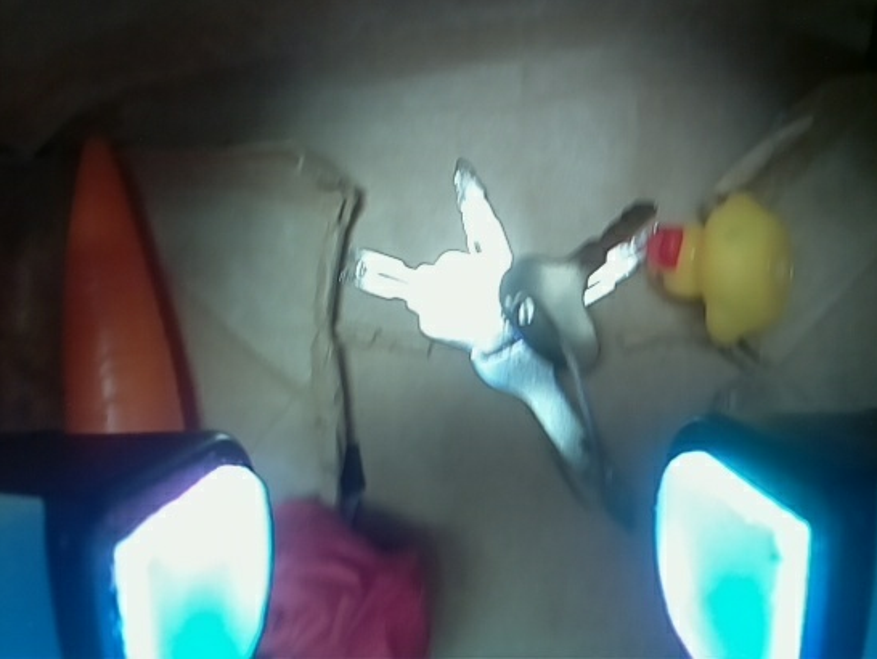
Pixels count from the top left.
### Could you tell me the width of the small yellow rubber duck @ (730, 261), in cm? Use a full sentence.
The span of the small yellow rubber duck @ (730, 261) from edge to edge is 2.8 centimetres.

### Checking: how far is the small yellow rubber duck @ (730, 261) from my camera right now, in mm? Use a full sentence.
The depth of the small yellow rubber duck @ (730, 261) is 114 millimetres.

